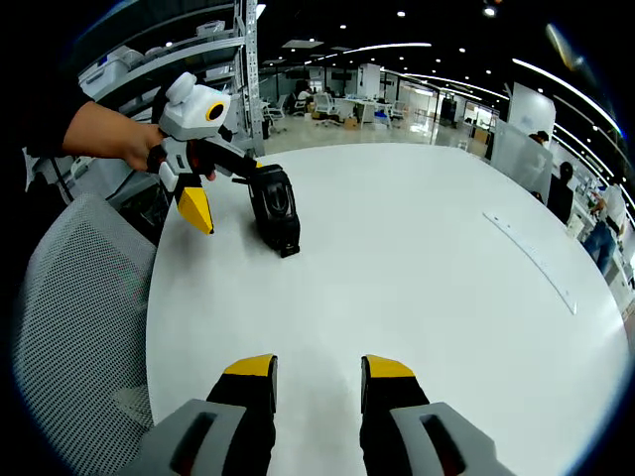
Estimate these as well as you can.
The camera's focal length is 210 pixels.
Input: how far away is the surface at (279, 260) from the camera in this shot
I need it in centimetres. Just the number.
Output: 22.9
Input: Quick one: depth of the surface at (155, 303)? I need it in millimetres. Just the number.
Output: 184
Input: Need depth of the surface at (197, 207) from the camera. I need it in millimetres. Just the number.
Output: 165
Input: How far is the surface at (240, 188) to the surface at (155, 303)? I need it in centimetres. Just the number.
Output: 25.5
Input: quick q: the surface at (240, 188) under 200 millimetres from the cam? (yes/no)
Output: No.
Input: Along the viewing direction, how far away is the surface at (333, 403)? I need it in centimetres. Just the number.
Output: 12.8
